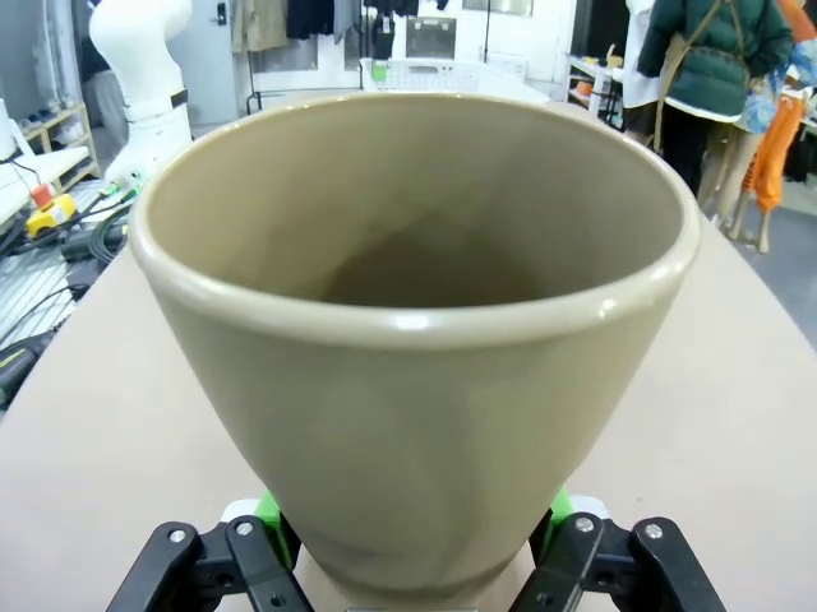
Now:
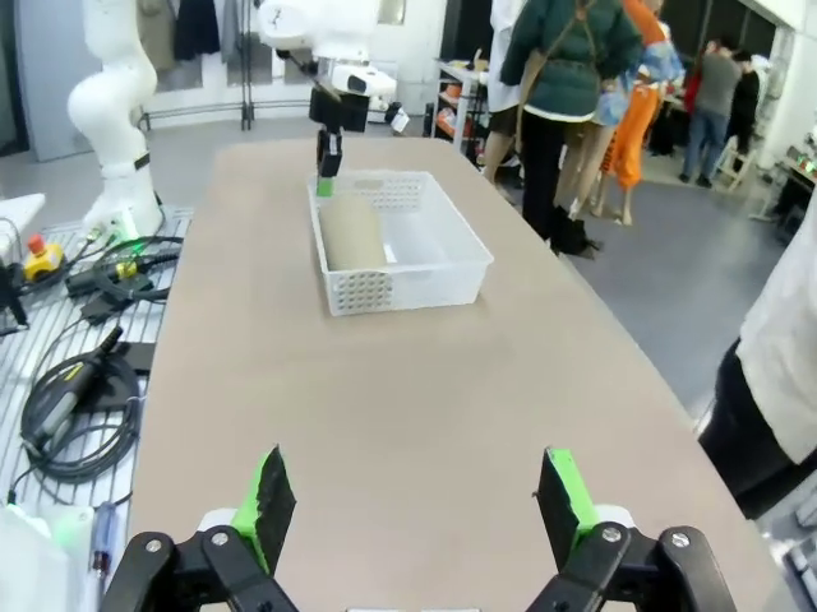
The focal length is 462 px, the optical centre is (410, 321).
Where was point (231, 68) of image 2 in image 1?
[349, 51]
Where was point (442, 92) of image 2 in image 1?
[572, 89]
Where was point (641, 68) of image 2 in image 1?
[790, 69]
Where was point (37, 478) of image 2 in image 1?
out of view
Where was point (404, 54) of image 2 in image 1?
[532, 49]
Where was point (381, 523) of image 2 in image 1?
out of view
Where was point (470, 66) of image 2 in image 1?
[602, 63]
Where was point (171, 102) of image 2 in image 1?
[282, 82]
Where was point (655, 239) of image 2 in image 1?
[792, 273]
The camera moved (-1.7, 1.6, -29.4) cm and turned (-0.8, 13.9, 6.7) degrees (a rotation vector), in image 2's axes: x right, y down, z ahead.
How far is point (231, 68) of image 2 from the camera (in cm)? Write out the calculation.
Same point in image 1: (349, 51)
Lens distortion: too large to triangulate
Depth ≈ 341.0 cm
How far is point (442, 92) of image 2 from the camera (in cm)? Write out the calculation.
Same point in image 1: (572, 89)
Lens distortion: too large to triangulate
Depth ≈ 323.2 cm
